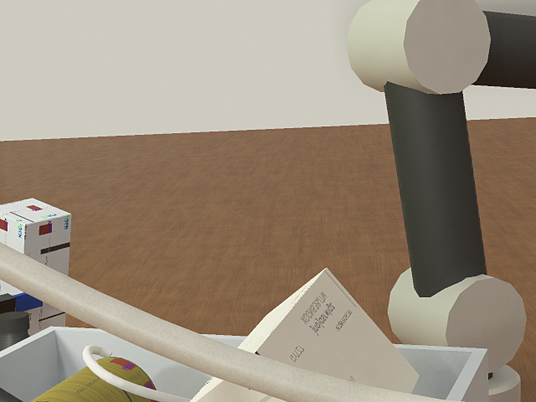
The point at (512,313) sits 1.16 m from the camera.
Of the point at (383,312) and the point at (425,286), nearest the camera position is the point at (425,286).
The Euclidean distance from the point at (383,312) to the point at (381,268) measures 0.32 m.
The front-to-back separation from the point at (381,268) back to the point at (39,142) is 3.21 m.
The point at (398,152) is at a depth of 1.14 m.
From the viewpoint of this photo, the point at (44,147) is 4.86 m away.
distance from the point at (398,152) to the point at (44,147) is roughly 3.90 m
